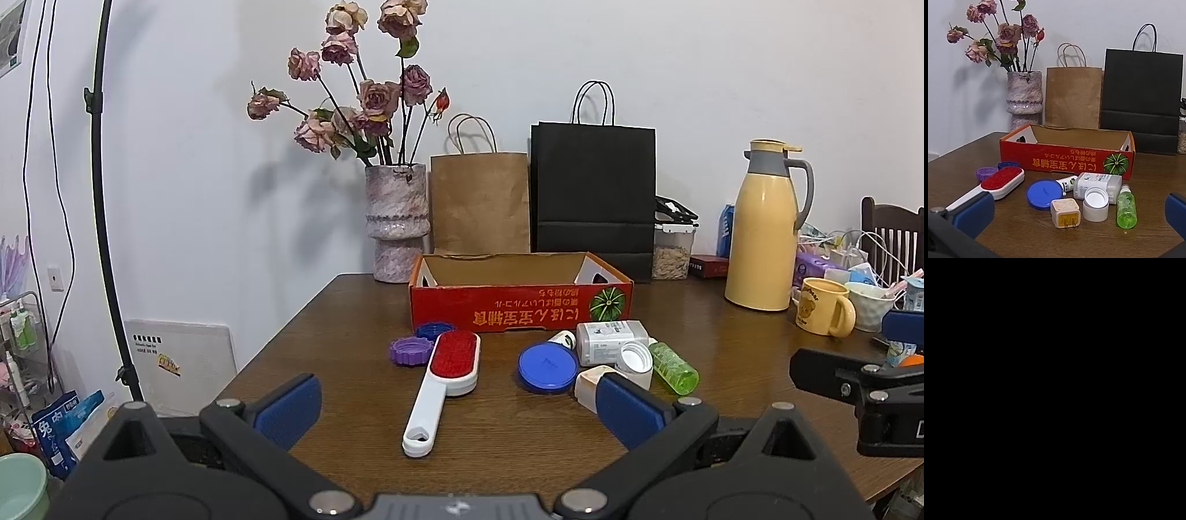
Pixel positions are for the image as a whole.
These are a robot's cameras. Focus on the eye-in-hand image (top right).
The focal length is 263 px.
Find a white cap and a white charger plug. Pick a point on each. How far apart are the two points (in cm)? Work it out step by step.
White cap: at (1096, 203), depth ≈ 42.3 cm
White charger plug: at (1064, 212), depth ≈ 39.0 cm
Gap across the image ≈ 5.0 cm
Depth gap = 42.3 − 39.0 = 3.3 cm
Distance = √(gap across the image² + depth gap²) = √(5.0² + 3.3²) = 6.0 cm
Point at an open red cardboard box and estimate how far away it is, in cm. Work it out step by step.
Location: (1066, 158)
Edge pixels: (999, 143), (1135, 156)
Span in pixels = √((1135 − 999)² + (156 − 143)²) = 137 px
Actual span ≈ 32.8 cm
Depth = focal length × actual span / span in pixels = 263 × 32.8 / 137 = 63.0 cm
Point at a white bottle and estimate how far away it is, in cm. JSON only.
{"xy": [1097, 185], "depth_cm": 47.5}
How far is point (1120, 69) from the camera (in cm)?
80.7
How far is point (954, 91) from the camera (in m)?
1.056
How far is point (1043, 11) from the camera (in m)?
0.913
